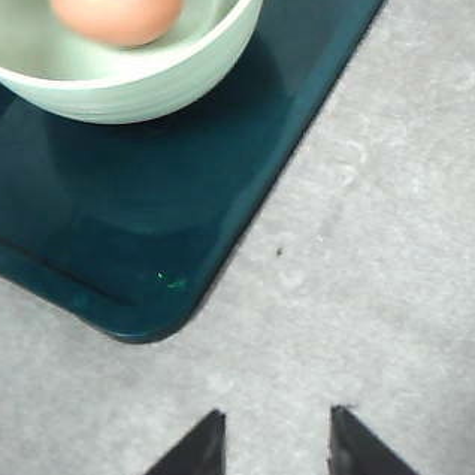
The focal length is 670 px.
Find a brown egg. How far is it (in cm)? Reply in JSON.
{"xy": [115, 5], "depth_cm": 28.3}
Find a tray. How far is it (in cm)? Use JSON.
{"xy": [115, 221], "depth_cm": 28.8}
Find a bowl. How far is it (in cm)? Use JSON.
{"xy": [2, 23], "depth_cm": 28.4}
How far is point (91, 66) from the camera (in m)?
0.312
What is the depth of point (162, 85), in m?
0.256
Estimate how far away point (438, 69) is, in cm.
30.8
